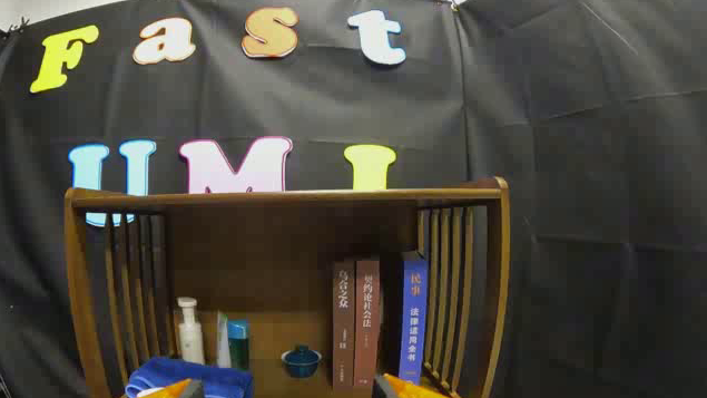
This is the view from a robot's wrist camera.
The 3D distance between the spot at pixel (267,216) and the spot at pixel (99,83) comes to 93.5 cm.
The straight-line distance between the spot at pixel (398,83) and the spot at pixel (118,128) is 96.6 cm.
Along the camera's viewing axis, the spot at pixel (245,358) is 57.5 cm out.
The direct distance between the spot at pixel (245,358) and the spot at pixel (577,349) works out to 84.4 cm.
